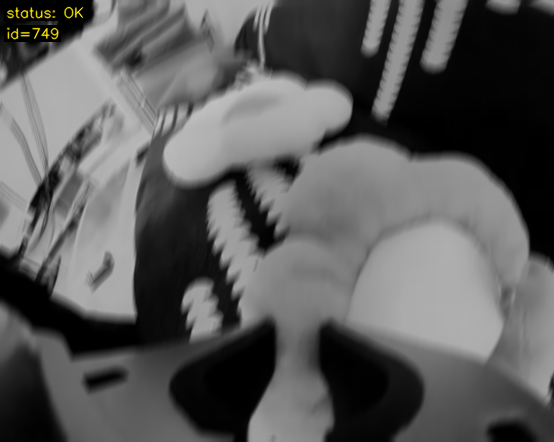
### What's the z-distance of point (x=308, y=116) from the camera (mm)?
The camera is separated from point (x=308, y=116) by 216 mm.

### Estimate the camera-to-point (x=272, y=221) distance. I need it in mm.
The camera is separated from point (x=272, y=221) by 199 mm.

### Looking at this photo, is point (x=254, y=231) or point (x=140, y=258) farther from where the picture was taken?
Checking point (x=254, y=231) against point (x=140, y=258), the farther from the camera turns out to be point (x=140, y=258).

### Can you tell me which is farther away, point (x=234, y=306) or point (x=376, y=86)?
In terms of distance to the camera, between point (x=234, y=306) and point (x=376, y=86) the larger belongs to point (x=376, y=86).

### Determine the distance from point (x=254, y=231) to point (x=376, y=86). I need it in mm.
Measured in 3D, the distance from point (x=254, y=231) to point (x=376, y=86) is 350 mm.

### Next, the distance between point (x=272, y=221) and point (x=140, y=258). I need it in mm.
The real-world distance between point (x=272, y=221) and point (x=140, y=258) is approximately 227 mm.

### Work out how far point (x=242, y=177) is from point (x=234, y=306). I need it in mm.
The vector from point (x=242, y=177) to point (x=234, y=306) has a length of 175 mm.

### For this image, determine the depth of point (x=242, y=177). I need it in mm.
The distance from the camera to point (x=242, y=177) is 255 mm.

